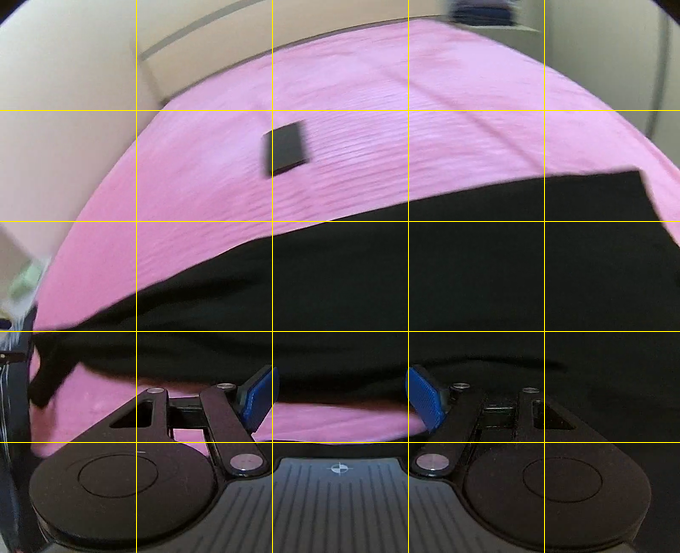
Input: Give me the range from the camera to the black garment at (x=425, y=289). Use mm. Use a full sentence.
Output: The image puts the black garment at (x=425, y=289) at a depth of 238 mm.
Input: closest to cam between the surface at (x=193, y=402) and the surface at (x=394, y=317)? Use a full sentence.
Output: Comparing the surface at (x=193, y=402) with the surface at (x=394, y=317), the nearer to the camera is the surface at (x=193, y=402).
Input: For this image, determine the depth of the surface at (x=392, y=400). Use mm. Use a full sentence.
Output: From where the picture was taken, the surface at (x=392, y=400) is about 203 mm away.
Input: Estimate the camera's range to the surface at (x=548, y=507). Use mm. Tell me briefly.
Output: The camera depth at the surface at (x=548, y=507) is 38 mm.
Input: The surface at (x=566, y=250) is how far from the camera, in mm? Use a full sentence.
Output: The image puts the surface at (x=566, y=250) at a depth of 224 mm.
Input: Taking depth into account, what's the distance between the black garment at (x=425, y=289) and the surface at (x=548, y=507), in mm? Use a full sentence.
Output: The surface at (x=548, y=507) lies at a distance from the black garment at (x=425, y=289) of about 206 mm.
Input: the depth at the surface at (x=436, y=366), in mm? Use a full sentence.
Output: Along the camera's viewing axis, the surface at (x=436, y=366) is 204 mm out.
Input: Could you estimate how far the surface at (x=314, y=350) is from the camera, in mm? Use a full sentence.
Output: The distance between the lens and the surface at (x=314, y=350) is 231 mm.
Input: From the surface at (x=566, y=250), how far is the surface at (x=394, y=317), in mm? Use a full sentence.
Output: In the real scene, the surface at (x=566, y=250) and the surface at (x=394, y=317) are separated by 165 mm, point to point.
